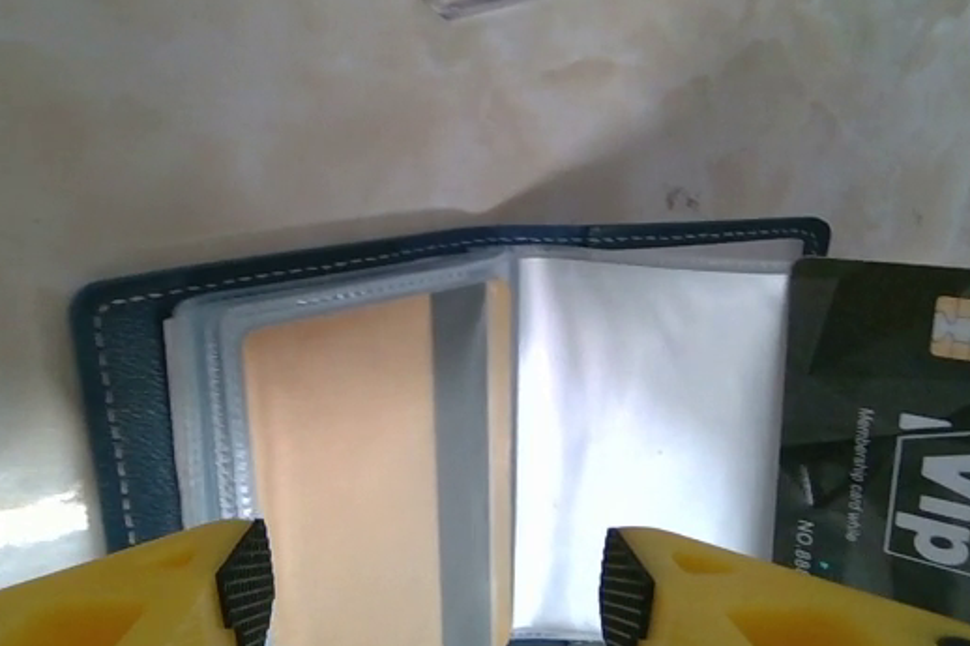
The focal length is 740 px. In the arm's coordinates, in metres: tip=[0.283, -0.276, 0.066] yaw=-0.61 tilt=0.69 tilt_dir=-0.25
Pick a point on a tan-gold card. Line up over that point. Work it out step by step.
Tan-gold card: at (339, 491)
Where the gripper would land: (288, 447)
Offset right in the image ≈ 0.009 m
Offset up in the image ≈ -0.012 m
Image right, in the arm's axes = (cos(yaw), sin(yaw)) = (cos(-0.61), sin(-0.61)) = (0.820, -0.573)
Image up, in the arm's axes = (-sin(yaw), cos(yaw)) = (0.573, 0.820)
Move = offset right * image right + offset up * image up = 0.009 * (0.820, -0.573) + (-0.012) * (0.573, 0.820) = (0.001, -0.015) m
Target = tip + move = (0.283, -0.276) + (0.001, -0.015) = (0.284, -0.291) m
Length of the move = sqrt(0.001^2 + (-0.015)^2) = 0.015 m
Already lined up (within 0.02 m)? 0.015 < 0.02, so yes
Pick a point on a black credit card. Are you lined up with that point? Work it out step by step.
Black credit card: at (894, 435)
Where the gripper would land: (288, 447)
Offset right in the image ≈ 0.092 m
Offset up in the image ≈ -0.001 m
Image right, in the arm's axes = (cos(yaw), sin(yaw)) = (cos(-0.61), sin(-0.61)) = (0.820, -0.573)
Image up, in the arm's axes = (-sin(yaw), cos(yaw)) = (0.573, 0.820)
Move = offset right * image right + offset up * image up = 0.092 * (0.820, -0.573) + (-0.001) * (0.573, 0.820) = (0.075, -0.054) m
Target = tip + move = (0.283, -0.276) + (0.075, -0.054) = (0.358, -0.330) m
Length of the move = sqrt(0.075^2 + (-0.054)^2) = 0.092 m
Lined up (within 0.02 m)? 0.092 >= 0.02, so no
